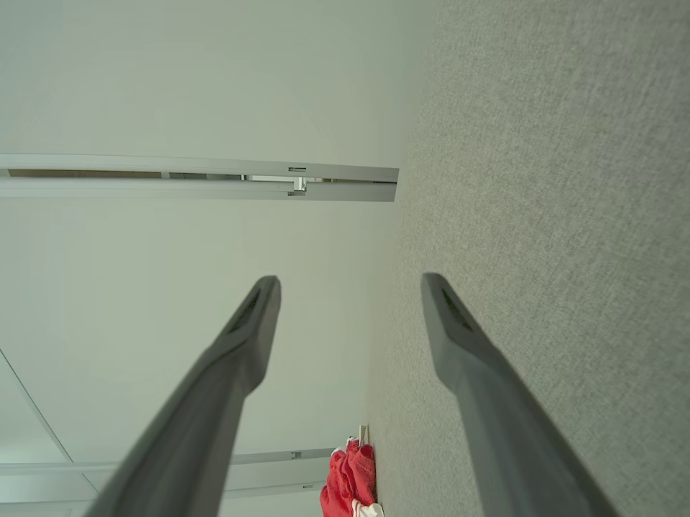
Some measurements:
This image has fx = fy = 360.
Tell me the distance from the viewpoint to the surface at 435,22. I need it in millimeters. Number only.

310

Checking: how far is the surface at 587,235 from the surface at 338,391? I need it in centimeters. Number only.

107.7

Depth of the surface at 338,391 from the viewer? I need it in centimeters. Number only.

112.9

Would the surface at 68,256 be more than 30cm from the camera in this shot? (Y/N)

Y

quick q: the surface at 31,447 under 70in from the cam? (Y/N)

Y

